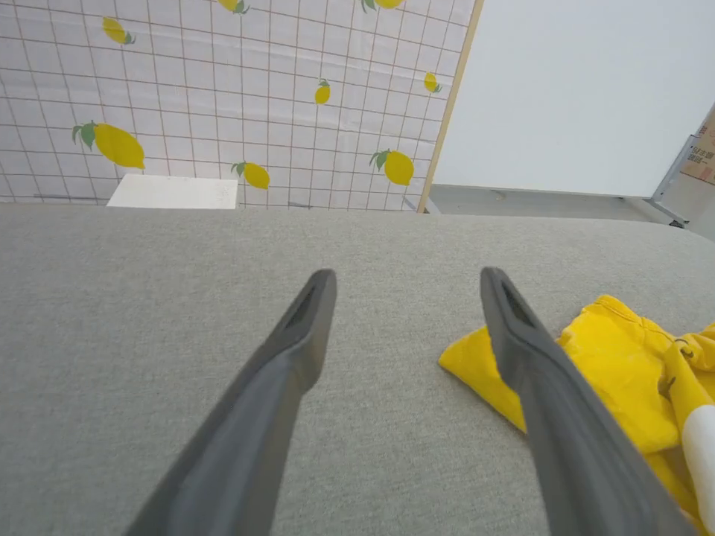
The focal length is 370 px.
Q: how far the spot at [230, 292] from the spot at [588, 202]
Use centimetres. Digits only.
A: 160.4
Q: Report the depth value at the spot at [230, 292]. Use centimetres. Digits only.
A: 26.5
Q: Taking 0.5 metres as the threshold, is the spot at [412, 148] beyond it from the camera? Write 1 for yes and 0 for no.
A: 1
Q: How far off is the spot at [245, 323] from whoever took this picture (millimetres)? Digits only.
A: 243
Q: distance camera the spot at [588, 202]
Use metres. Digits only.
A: 1.436
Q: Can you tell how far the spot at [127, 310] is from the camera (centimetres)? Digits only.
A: 23.9
